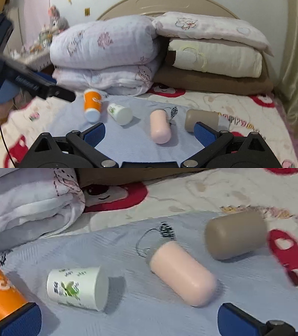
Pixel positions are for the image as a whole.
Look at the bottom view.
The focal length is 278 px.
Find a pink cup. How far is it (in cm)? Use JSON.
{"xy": [182, 277], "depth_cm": 40.5}
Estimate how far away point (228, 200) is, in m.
0.641
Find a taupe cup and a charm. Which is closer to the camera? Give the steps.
Taupe cup: pixel (235, 236), depth ≈ 44.8 cm
Charm: pixel (160, 234), depth ≈ 53.4 cm
Comparison: 44.8 < 53.4
Closer: taupe cup
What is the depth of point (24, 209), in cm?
47.1
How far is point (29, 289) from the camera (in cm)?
44.4
